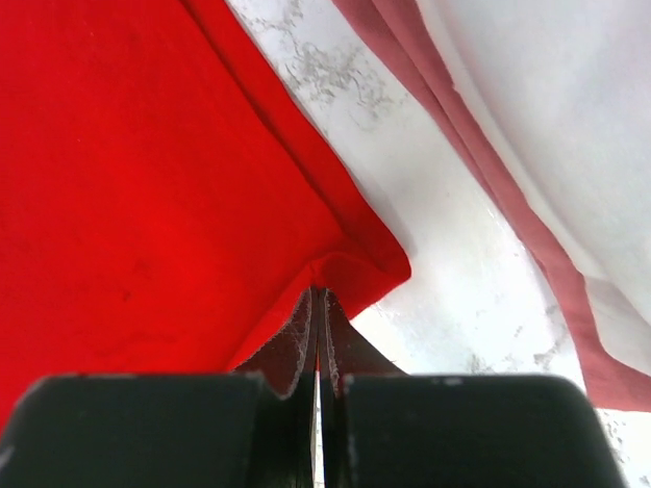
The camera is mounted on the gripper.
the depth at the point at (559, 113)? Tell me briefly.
From the lens, the point at (559, 113) is about 7.2 cm away.

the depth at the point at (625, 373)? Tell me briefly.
From the lens, the point at (625, 373) is about 14.0 cm away.

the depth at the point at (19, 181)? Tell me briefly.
From the lens, the point at (19, 181) is about 22.7 cm away.

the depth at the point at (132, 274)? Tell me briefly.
From the lens, the point at (132, 274) is about 22.6 cm away.

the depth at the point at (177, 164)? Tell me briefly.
From the lens, the point at (177, 164) is about 19.9 cm away.

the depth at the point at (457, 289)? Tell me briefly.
From the lens, the point at (457, 289) is about 18.4 cm away.

